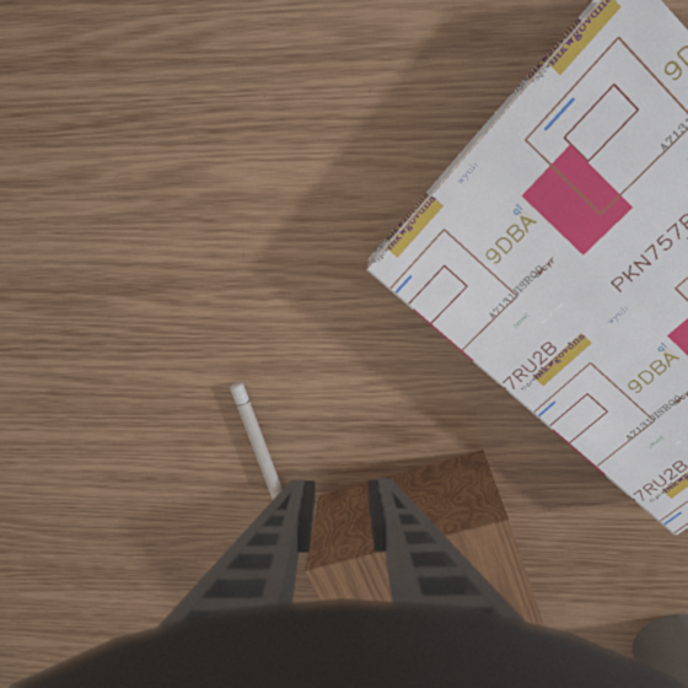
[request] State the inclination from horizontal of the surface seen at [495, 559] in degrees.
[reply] approx. 0 deg
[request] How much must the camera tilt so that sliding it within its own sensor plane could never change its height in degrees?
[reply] approx. 20 deg
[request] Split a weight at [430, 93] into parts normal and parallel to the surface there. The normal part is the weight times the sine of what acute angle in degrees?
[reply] approx. 90 deg
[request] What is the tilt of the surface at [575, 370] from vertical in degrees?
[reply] approx. 90 deg
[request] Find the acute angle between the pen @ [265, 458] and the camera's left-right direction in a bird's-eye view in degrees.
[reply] approx. 74 deg
